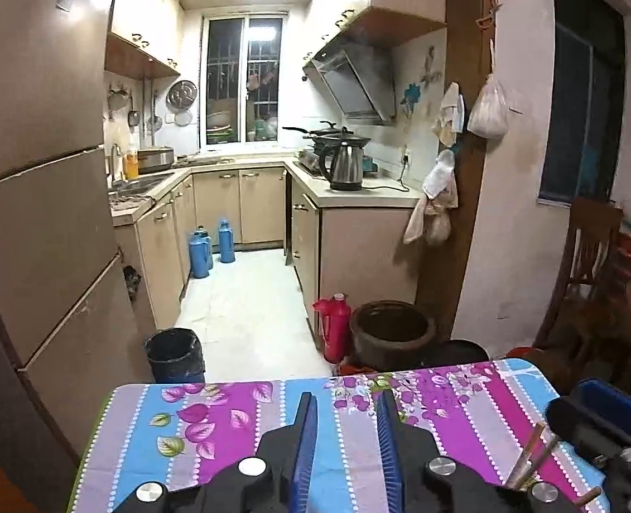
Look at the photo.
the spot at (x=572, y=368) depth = 1.29 meters
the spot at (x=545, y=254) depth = 1.45 meters
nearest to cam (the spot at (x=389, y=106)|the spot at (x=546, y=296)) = the spot at (x=546, y=296)
